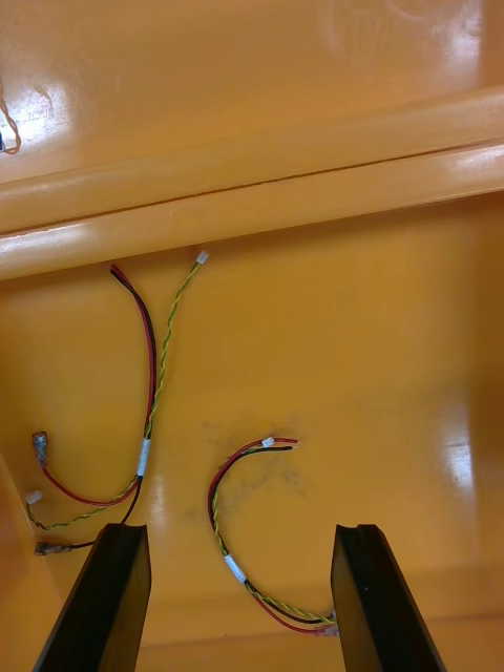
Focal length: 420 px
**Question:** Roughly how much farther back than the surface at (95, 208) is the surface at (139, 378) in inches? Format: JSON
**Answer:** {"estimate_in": 3.4}

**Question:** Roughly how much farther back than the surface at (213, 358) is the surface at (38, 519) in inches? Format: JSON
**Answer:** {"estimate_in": 1.4}

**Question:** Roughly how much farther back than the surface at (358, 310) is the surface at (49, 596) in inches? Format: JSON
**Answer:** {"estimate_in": 2.3}

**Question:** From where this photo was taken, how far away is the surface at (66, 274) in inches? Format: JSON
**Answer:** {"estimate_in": 8.2}

